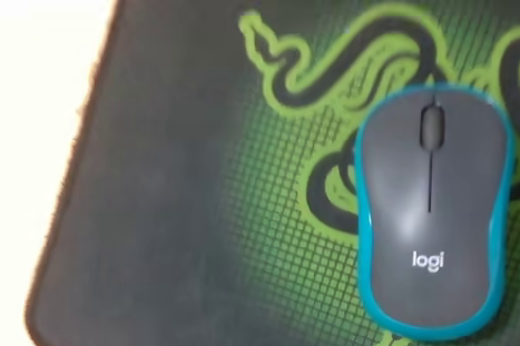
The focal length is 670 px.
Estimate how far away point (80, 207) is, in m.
0.306
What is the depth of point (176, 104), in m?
0.294
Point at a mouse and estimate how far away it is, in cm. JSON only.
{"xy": [433, 148], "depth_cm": 24.8}
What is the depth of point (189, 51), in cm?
29.1
